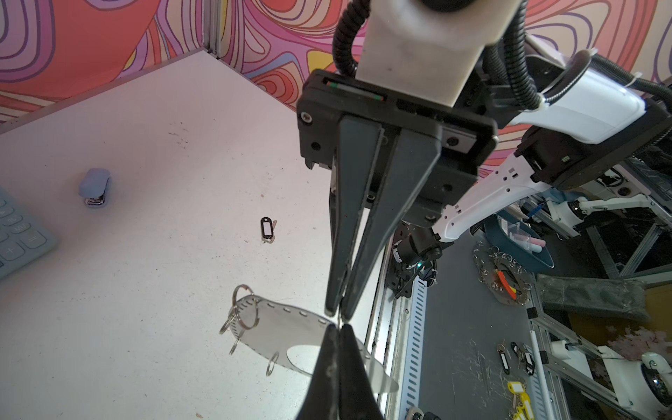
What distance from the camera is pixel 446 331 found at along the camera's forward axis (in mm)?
554

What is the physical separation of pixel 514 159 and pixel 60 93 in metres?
0.845

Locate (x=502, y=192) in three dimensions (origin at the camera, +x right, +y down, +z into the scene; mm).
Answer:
(278, -22, 396)

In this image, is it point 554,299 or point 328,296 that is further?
point 554,299

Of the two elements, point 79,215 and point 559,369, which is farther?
point 559,369

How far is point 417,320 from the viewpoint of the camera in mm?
535

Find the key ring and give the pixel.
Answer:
(256, 318)

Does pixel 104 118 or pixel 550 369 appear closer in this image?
pixel 104 118

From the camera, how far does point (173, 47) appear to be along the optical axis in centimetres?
63.3

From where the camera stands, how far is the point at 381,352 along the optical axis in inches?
18.33

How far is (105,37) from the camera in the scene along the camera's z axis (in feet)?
1.573

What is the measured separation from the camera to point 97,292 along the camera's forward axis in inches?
13.18

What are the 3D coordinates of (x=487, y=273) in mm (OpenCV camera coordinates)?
(453, 191, 712)

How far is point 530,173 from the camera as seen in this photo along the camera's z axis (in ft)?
1.192

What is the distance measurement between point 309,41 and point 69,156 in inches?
22.64

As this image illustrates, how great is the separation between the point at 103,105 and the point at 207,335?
0.484 meters

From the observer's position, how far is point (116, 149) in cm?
44.6

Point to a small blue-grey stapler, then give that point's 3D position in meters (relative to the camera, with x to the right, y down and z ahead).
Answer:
[95, 186], at (-0.384, -0.029, 0.371)

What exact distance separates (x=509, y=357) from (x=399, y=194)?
73.2cm

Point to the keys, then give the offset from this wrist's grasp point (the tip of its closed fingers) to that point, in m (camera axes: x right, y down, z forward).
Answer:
[266,230], offset (-0.148, -0.003, 0.398)
